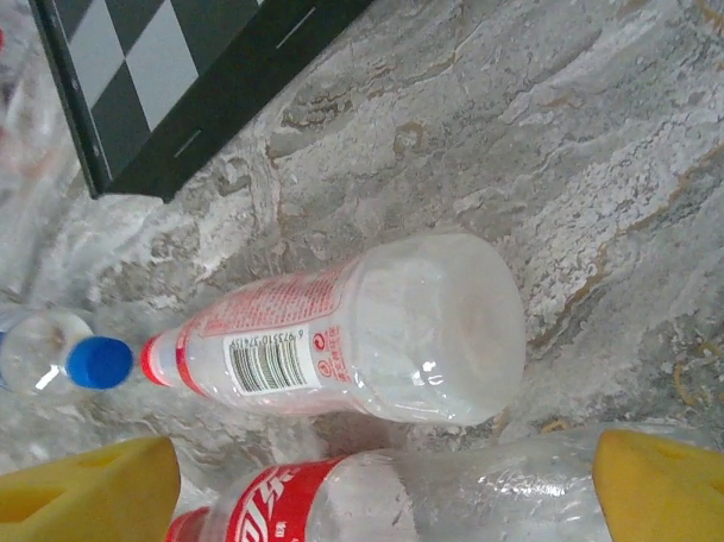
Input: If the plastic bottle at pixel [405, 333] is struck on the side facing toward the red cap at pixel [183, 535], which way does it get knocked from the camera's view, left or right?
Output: Right
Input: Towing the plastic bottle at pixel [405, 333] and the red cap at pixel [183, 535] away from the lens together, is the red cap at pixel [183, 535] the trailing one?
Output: No
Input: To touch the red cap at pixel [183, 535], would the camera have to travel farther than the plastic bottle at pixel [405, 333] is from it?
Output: Yes
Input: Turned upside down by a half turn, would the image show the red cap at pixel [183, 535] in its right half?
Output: Yes
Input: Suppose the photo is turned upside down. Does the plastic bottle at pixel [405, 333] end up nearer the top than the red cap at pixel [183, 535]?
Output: No
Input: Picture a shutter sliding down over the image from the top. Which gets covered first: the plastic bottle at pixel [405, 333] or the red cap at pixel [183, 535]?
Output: The plastic bottle
